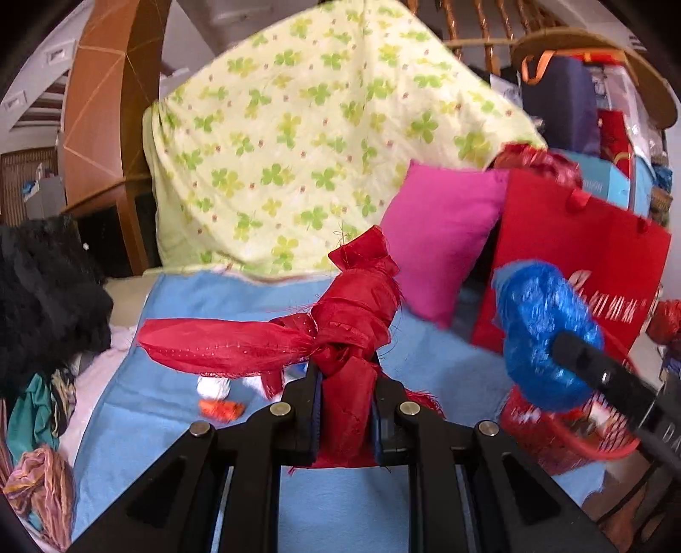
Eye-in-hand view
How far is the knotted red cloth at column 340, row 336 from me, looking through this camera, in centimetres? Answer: 10.6 centimetres
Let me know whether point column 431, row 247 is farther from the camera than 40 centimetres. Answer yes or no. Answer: yes
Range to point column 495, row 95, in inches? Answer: 20.0 inches
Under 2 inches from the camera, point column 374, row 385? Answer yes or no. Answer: no
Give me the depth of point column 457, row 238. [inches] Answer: 18.6 inches
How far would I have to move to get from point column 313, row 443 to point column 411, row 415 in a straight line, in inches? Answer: 1.3 inches
